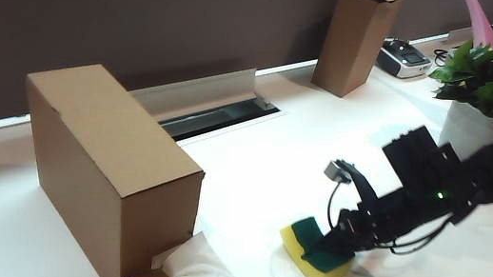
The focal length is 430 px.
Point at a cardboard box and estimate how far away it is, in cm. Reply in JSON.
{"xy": [122, 186], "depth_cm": 39.9}
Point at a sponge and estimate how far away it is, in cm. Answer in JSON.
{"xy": [324, 268], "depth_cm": 58.2}
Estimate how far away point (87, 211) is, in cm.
47.7
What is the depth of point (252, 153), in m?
0.798
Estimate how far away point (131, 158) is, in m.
0.432
